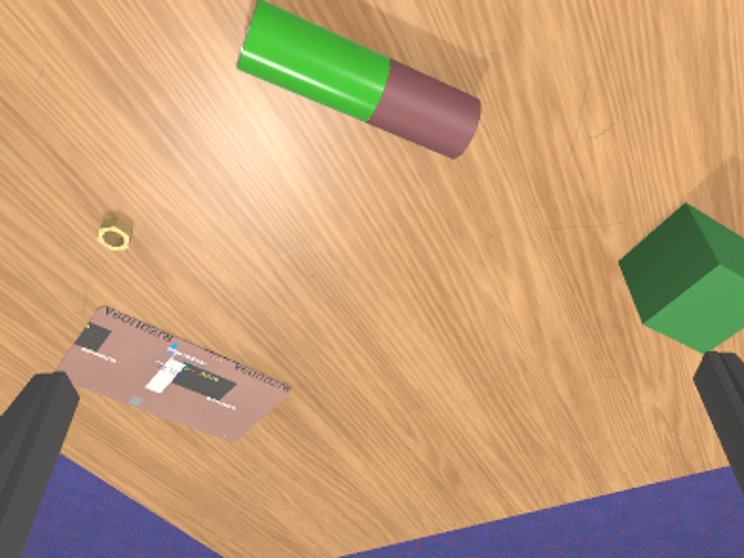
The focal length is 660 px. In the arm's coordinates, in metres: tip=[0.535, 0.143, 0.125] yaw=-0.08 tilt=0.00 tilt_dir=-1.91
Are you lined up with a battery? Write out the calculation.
Battery: at (357, 80)
Where the gripper would land: (380, 115)
Offset right in the image ≈ -0.006 m
Offset up in the image ≈ 0.010 m
Image right, in the arm's axes = (cos(yaw), sin(yaw)) = (cos(-0.08), sin(-0.08)) = (0.997, -0.080)
Image up, in the arm's axes = (-sin(yaw), cos(yaw)) = (0.080, 0.997)
Move = offset right × image right + offset up × image up = -0.006 × (0.997, -0.080) + 0.010 × (0.080, 0.997) = (-0.005, 0.010) m
Goal = tip + move = (0.535, 0.143) + (-0.005, 0.010) = (0.530, 0.153) m
Distance to move = √((-0.005)² + 0.010²) = 0.011 m
Lined up (within 0.02 m)? 0.011 < 0.02, so yes
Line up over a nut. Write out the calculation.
Nut: at (111, 238)
Where the gripper would land: (380, 115)
Offset right in the image ≈ -0.093 m
Offset up in the image ≈ -0.053 m
Image right, in the arm's axes = (cos(yaw), sin(yaw)) = (cos(-0.08), sin(-0.08)) = (0.997, -0.080)
Image up, in the arm's axes = (-sin(yaw), cos(yaw)) = (0.080, 0.997)
Move = offset right × image right + offset up × image up = -0.093 × (0.997, -0.080) + (-0.053) × (0.080, 0.997) = (-0.097, -0.045) m
Goal = tip + move = (0.535, 0.143) + (-0.097, -0.045) = (0.438, 0.098) m
Distance to move = √((-0.097)² + (-0.045)²) = 0.107 m
Lined up already (within 0.02 m)? 0.107 ≥ 0.02, so no
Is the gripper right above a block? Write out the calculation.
Block: at (697, 279)
Where the gripper would land: (380, 115)
Offset right in the image ≈ 0.097 m
Offset up in the image ≈ -0.051 m
Image right, in the arm's axes = (cos(yaw), sin(yaw)) = (cos(-0.08), sin(-0.08)) = (0.997, -0.080)
Image up, in the arm's axes = (-sin(yaw), cos(yaw)) = (0.080, 0.997)
Move = offset right × image right + offset up × image up = 0.097 × (0.997, -0.080) + (-0.051) × (0.080, 0.997) = (0.093, -0.059) m
Goal = tip + move = (0.535, 0.143) + (0.093, -0.059) = (0.628, 0.084) m
Distance to move = √(0.093² + (-0.059)²) = 0.110 m
Lined up (within 0.02 m)? 0.110 ≥ 0.02, so no
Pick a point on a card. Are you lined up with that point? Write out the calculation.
Card: at (169, 376)
Where the gripper would land: (380, 115)
Offset right in the image ≈ -0.093 m
Offset up in the image ≈ -0.130 m
Image right, in the arm's axes = (cos(yaw), sin(yaw)) = (cos(-0.08), sin(-0.08)) = (0.997, -0.080)
Image up, in the arm's axes = (-sin(yaw), cos(yaw)) = (0.080, 0.997)
Move = offset right × image right + offset up × image up = -0.093 × (0.997, -0.080) + (-0.130) × (0.080, 0.997) = (-0.103, -0.122) m
Goal = tip + move = (0.535, 0.143) + (-0.103, -0.122) = (0.432, 0.021) m
Distance to move = √((-0.103)² + (-0.122)²) = 0.160 m
Lined up (within 0.02 m)? 0.160 ≥ 0.02, so no
